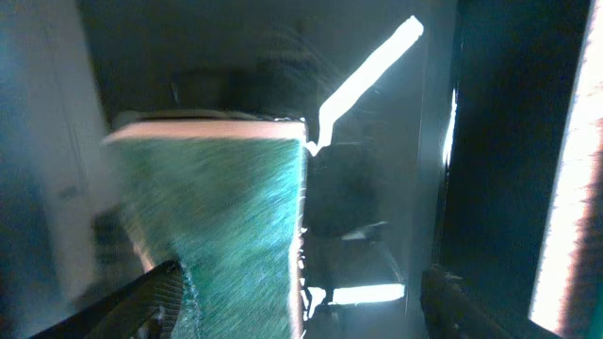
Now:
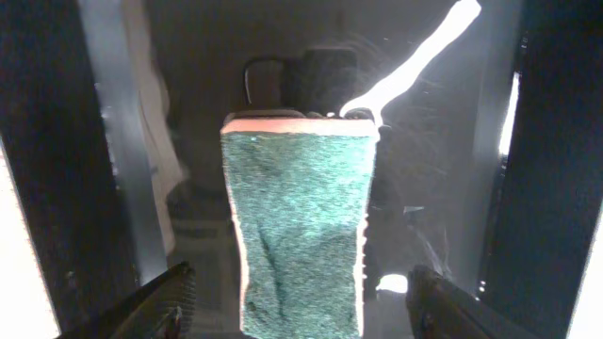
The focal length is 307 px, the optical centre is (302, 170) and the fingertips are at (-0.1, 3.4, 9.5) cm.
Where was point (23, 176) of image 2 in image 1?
out of view
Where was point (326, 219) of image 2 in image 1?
[250, 241]
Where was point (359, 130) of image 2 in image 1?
[284, 132]
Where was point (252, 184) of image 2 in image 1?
[152, 202]
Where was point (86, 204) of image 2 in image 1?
out of view
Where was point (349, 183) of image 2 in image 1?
[275, 195]
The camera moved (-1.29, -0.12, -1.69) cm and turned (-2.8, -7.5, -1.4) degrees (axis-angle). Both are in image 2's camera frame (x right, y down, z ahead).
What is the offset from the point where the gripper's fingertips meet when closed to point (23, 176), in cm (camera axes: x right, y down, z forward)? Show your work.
Match in image 1: out of view, so can't triangulate
Depth ≈ 10.3 cm
Right of the camera = (x − centre x) × depth ÷ focal length = (23 − 302) × 10.3 ÷ 307 = -9.4 cm
Down from the camera = (y − centre y) × depth ÷ focal length = (176 − 170) × 10.3 ÷ 307 = 0.2 cm
Offset = (right, down, depth) − fingertips = (-9.4, 0.2, 10.3) − (-0.1, 3.4, 9.5) = (-9.3, -3.2, 0.8) cm
Would the fingertips close on that exact spot? no
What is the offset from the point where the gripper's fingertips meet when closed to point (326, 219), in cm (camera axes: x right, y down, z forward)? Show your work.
Match in image 1: (250, 241)
Lens distortion: small
Corrected for the turn = (250, 241) rotated by (2.8, 7.5, 1.4) degrees = (289, 224)
Disparity in x = 289 − 326 = -37 px
Pixels from centre = 289 − 302 = -13 px
Depth = (focal length × move right − pixels from centre × move ahead) ÷ disparity = (307 × (-1.29) − (-13) × (-1.69)) ÷ (-37) = (-396.03 − 21.97) ÷ (-37) = -418 ÷ (-37) = 11.3 cm
Right of the camera = (x − centre x) × depth ÷ focal length = (326 − 302) × 11.3 ÷ 307 = 0.9 cm
Down from the camera = (y − centre y) × depth ÷ focal length = (219 − 170) × 11.3 ÷ 307 = 1.8 cm
Offset = (right, down, depth) − fingertips = (0.9, 1.8, 11.3) − (-0.1, 3.4, 9.5) = (1.0, -1.6, 1.8) cm
Would the fingertips close on that exact spot? no
